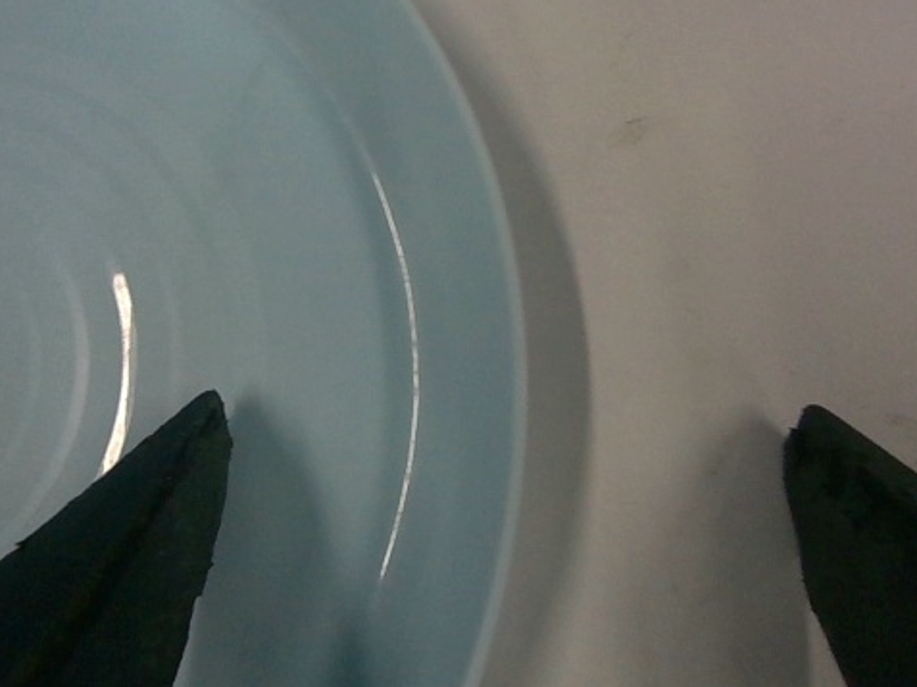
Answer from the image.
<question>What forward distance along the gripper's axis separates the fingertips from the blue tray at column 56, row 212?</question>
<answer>2.5 cm</answer>
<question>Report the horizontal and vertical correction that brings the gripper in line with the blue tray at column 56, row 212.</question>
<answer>left 6.6 cm, then up 1.7 cm</answer>
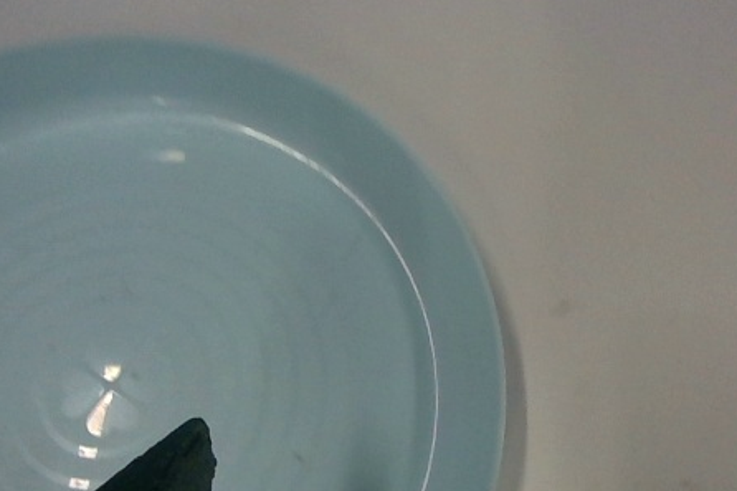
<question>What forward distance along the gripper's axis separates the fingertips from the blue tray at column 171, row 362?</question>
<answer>5.5 cm</answer>
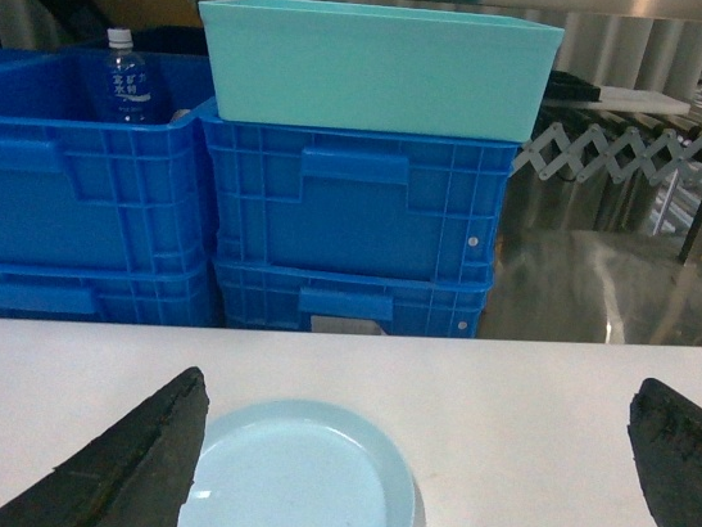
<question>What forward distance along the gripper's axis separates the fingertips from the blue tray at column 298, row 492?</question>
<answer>16.6 cm</answer>
